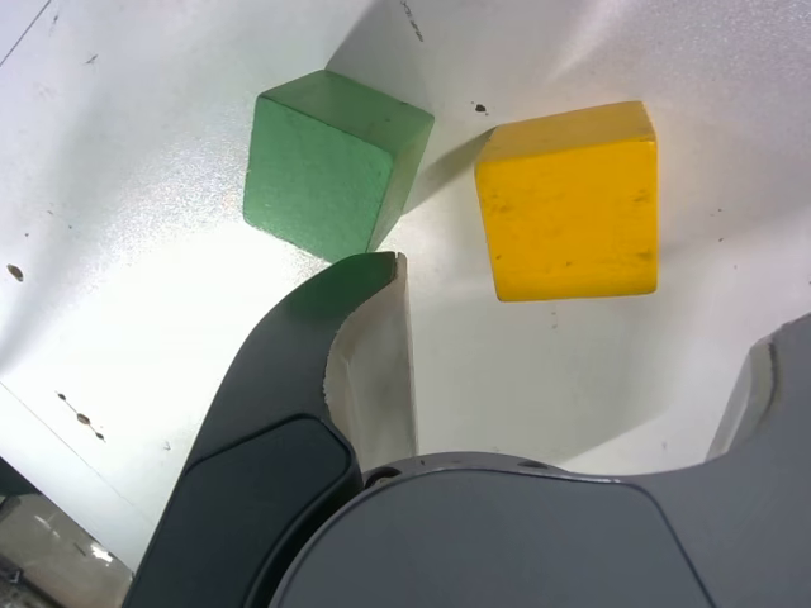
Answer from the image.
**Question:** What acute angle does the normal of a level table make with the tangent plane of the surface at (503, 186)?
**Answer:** About 88 deg

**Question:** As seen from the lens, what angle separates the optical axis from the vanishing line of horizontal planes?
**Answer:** About 52 deg

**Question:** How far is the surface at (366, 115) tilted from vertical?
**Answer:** About 1 deg

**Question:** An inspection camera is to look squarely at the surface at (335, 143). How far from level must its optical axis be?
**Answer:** About 86 deg

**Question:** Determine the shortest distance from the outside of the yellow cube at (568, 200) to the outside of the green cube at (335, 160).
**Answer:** About 2 cm

